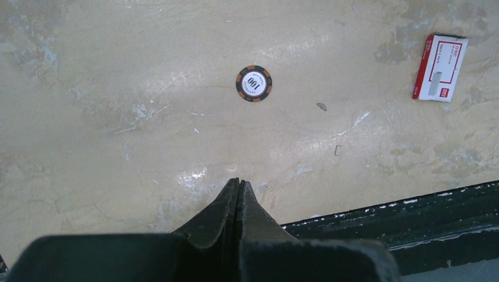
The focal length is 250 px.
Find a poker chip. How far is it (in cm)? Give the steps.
Pixel: (253, 80)
Opposite edges: (237, 91), (270, 75)
Apparent size = sqrt((270 - 237)^2 + (91 - 75)^2) = 37 px
Real size ≈ 4.0 cm
Depth = focal length * real size / apparent size = 250 * 4.0 / 37 = 27.0 cm
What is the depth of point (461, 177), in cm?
32.2
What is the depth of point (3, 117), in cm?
28.1
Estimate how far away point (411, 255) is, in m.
0.338
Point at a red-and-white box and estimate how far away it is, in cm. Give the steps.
Pixel: (444, 47)
Opposite edges: (432, 100), (448, 35)
Apparent size = sqrt((448 - 432)^2 + (100 - 35)^2) = 67 px
Real size ≈ 7.0 cm
Depth = focal length * real size / apparent size = 250 * 7.0 / 67 = 26.1 cm
